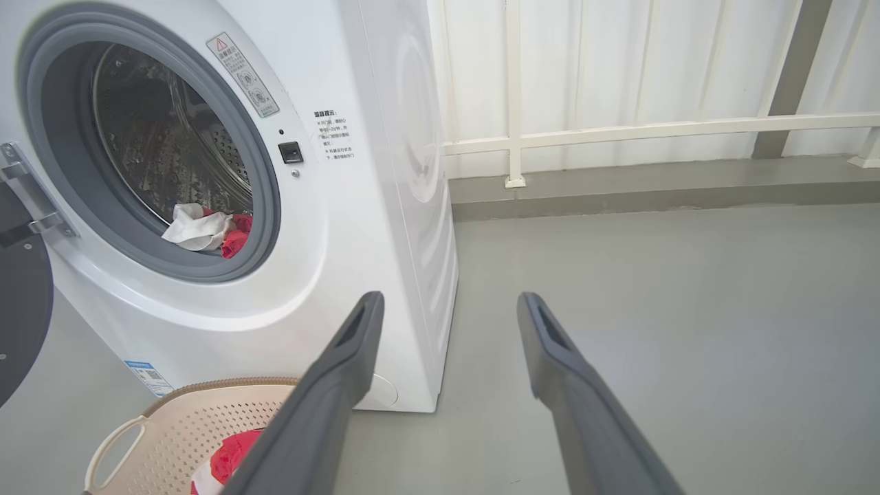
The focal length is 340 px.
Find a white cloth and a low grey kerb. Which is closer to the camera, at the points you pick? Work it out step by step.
White cloth: pixel (195, 226), depth ≈ 48.9 cm
Low grey kerb: pixel (653, 185), depth ≈ 98.1 cm
Depths: 48.9 < 98.1
Answer: white cloth
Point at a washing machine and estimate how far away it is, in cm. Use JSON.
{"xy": [357, 226], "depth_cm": 35.4}
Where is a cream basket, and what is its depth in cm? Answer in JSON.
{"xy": [172, 425], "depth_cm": 49.1}
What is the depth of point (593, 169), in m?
1.119
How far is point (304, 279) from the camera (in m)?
0.421
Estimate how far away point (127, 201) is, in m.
0.467
